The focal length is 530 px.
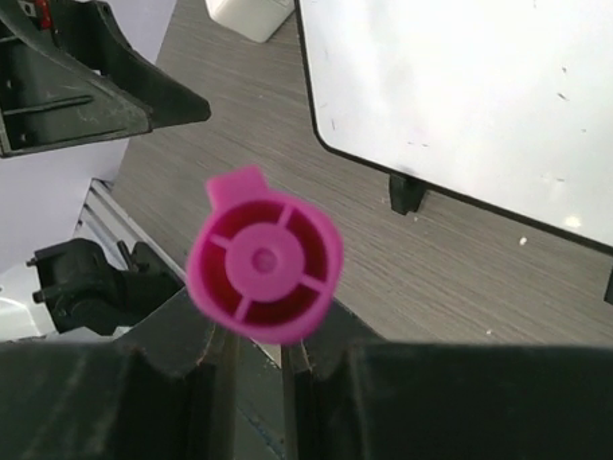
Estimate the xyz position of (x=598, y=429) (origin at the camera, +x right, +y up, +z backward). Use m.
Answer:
(0.018, -0.012, -0.034)

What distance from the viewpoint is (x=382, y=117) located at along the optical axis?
36.9cm

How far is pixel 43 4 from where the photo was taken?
12.55 inches

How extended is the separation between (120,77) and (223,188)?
33.4 cm

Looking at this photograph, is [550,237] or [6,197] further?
[6,197]

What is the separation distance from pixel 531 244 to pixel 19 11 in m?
0.328

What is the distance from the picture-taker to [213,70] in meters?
0.618

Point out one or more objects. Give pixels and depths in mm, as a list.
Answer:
- pink marker (265, 261): 68 mm

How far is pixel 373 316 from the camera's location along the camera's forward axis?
412mm

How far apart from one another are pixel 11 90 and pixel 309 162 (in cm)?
26.8

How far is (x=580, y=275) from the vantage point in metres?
0.315

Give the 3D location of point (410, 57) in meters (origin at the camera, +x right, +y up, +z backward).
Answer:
(0.064, 0.108, -0.325)

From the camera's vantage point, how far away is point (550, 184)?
0.291 m

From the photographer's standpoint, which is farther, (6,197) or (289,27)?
(6,197)

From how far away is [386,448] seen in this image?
3.4cm

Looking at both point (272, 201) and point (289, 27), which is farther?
point (289, 27)

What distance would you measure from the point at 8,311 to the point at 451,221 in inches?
15.85

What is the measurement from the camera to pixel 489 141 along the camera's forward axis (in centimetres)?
30.8
